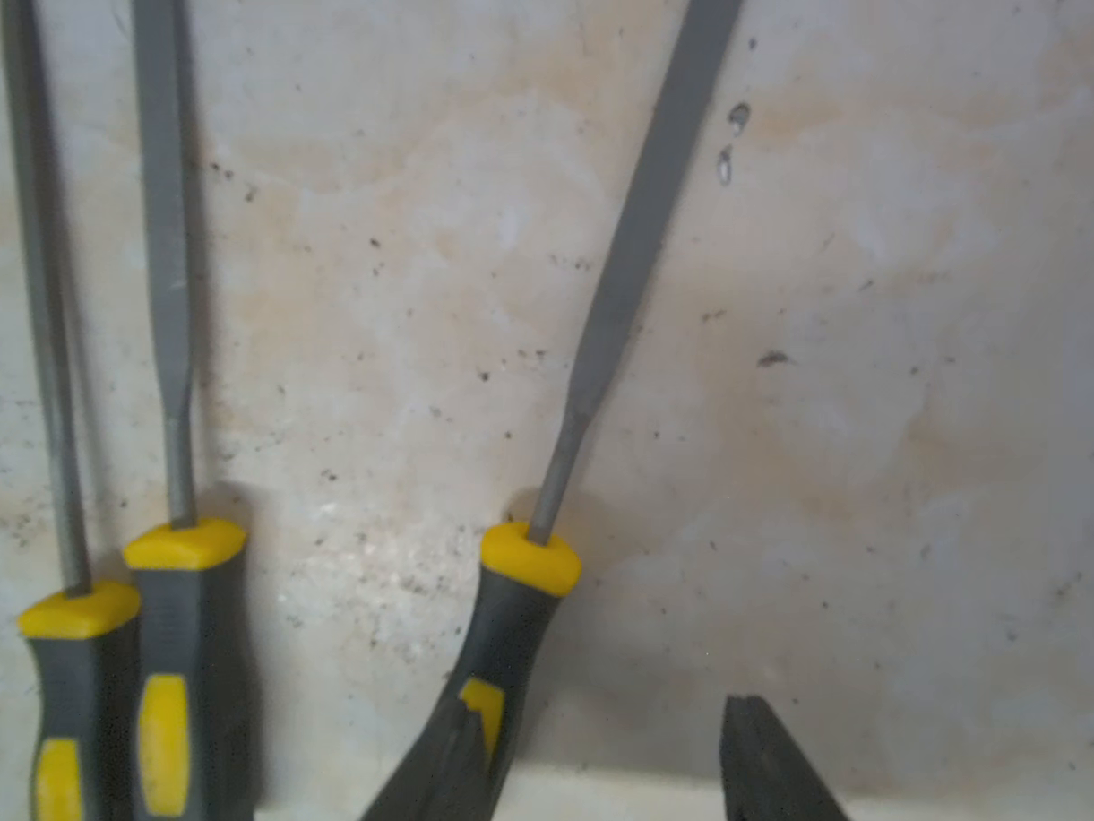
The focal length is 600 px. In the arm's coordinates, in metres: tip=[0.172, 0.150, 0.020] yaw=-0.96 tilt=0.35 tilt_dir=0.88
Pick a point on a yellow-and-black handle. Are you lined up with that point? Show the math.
Yellow-and-black handle: pixel (196, 712)
Going straight down, the gripper lands at: (617, 657)
Offset right in the image ≈ -0.069 m
Offset up in the image ≈ -0.006 m
Image right, in the arm's axes = (cos(yaw), sin(yaw)) = (cos(-0.96), sin(-0.96)) = (0.574, -0.819)
Image up, in the arm's axes = (-sin(yaw), cos(yaw)) = (0.819, 0.574)
Move = offset right × image right + offset up × image up = -0.069 × (0.574, -0.819) + (-0.006) × (0.819, 0.574) = (-0.045, 0.053) m
Target = tip + move = (0.172, 0.150) + (-0.045, 0.053) = (0.127, 0.203) m
Length of the move = √((-0.045)² + 0.053²) = 0.070 m
Lined up (within 0.02 m)? 0.070 ≥ 0.02, so no
